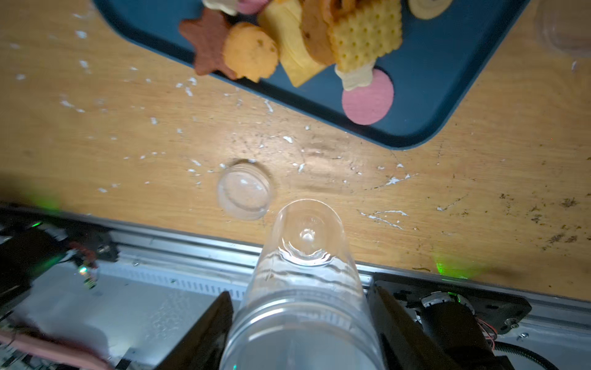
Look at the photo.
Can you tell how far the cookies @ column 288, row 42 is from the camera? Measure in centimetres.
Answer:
About 16.2 centimetres.
